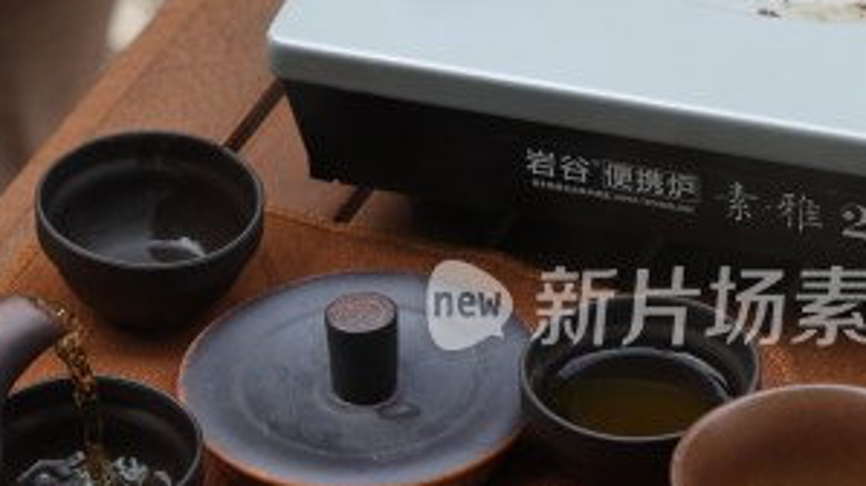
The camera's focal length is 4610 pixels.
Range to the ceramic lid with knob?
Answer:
The depth is 1.22 metres.
